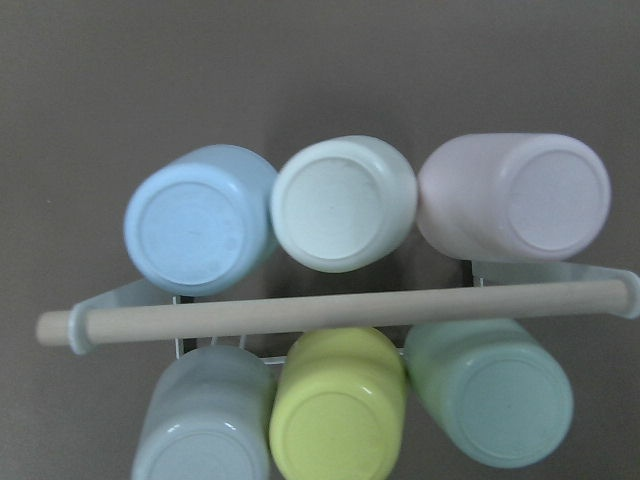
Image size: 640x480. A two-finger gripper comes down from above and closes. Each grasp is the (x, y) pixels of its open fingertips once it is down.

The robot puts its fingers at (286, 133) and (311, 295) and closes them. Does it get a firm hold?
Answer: Yes

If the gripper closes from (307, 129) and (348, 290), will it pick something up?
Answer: Yes

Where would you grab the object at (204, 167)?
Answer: [[276, 140], [295, 287]]

